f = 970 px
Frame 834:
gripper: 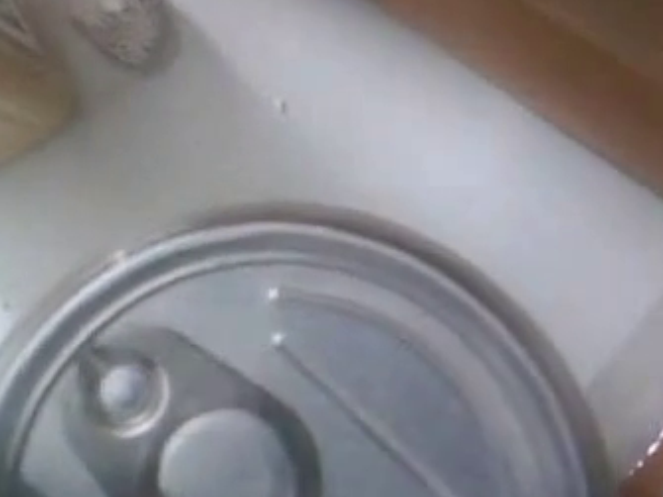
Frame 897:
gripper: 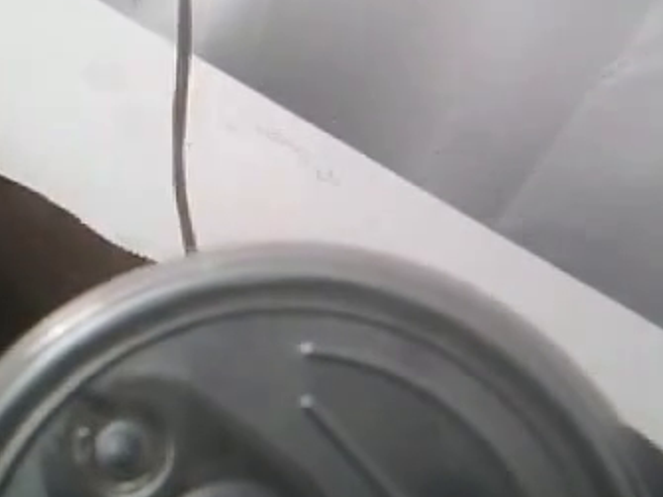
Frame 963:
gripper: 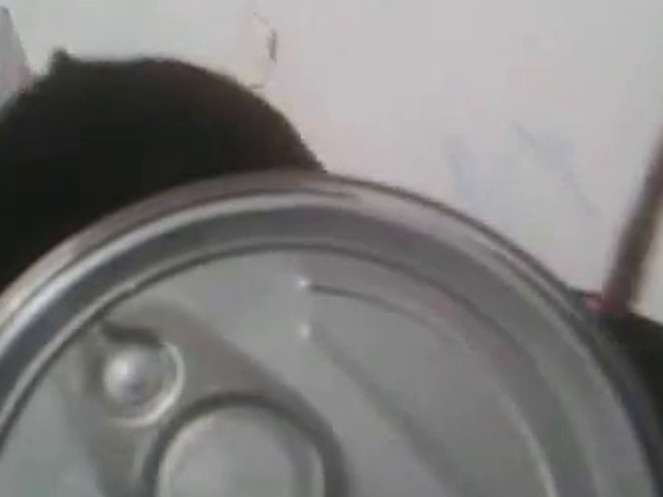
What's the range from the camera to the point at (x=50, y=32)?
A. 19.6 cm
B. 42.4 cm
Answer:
B
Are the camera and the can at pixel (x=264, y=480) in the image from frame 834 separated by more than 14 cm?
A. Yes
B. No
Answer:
B
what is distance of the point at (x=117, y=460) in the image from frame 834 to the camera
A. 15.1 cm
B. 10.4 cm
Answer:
B
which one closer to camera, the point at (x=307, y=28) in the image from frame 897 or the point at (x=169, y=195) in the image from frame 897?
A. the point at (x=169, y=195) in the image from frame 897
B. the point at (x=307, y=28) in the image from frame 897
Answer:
A
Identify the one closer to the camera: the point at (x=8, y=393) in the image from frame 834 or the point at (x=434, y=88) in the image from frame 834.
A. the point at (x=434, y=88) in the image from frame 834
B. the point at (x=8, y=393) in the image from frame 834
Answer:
B
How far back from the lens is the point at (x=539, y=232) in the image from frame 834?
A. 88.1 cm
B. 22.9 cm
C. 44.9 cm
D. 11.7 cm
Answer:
B
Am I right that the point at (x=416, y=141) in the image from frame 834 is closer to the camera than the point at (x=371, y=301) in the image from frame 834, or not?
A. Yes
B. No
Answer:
B
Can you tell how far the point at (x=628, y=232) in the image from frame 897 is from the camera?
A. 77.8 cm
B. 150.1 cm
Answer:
A
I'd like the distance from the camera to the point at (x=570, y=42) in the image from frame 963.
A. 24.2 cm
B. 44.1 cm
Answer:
B
